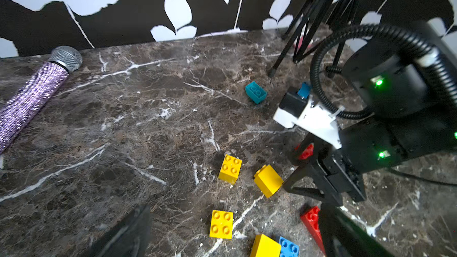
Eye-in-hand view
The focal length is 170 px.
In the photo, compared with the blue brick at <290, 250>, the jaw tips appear higher.
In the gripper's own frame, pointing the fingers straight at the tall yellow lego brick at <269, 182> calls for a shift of 7 cm right and 15 cm down.
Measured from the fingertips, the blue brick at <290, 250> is 24 cm away.
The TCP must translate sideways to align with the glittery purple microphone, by 36 cm left.
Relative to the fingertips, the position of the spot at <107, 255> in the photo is lower.
